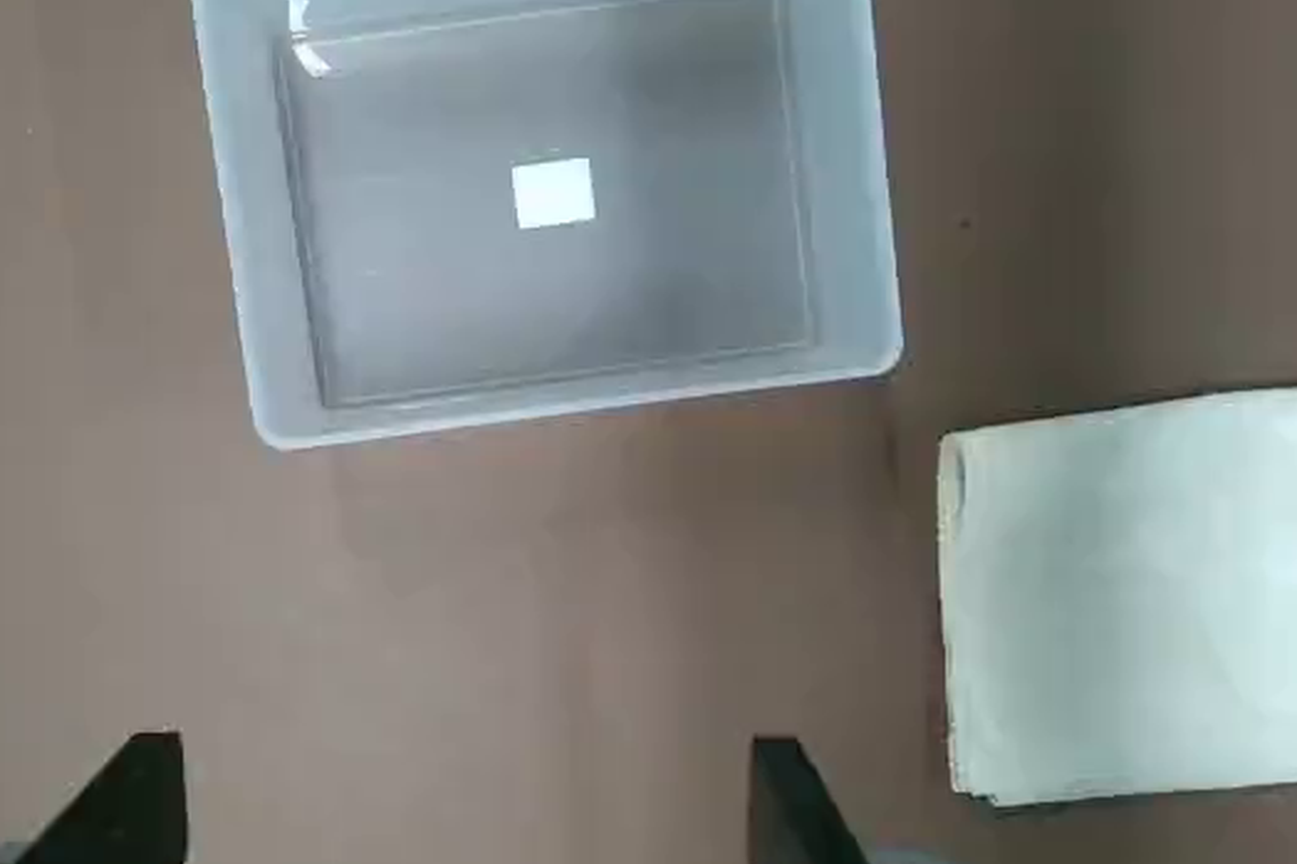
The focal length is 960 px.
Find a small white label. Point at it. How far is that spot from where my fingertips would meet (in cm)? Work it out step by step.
Where the fingertips would meet: at (473, 751), depth ≈ 15.6 cm
Small white label: at (555, 196), depth ≈ 56.7 cm
Forward = object depth - fingertip depth = 56.7 - 15.6 = 41.1 cm
Right of the fingertips ≈ 2.7 cm
Down from the fingertips ≈ -19.4 cm
Straight-line distance = √(forward² + right² + down²) = √(41.1² + 2.7² + (-19.4)²) = 45.5 cm
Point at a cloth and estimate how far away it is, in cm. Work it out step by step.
Pixel: (1127, 548)
Edge pixels: (1121, 409), (1142, 790)
Apparent size = √((1142 - 1121)² + (790 - 409)²) = 382 px
Real size ≈ 23.1 cm
Distance = focal length · real size / apparent size = 960 · 23.1 / 382 = 58.1 cm
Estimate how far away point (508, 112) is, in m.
0.56
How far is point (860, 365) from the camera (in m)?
0.48
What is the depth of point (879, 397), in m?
0.57
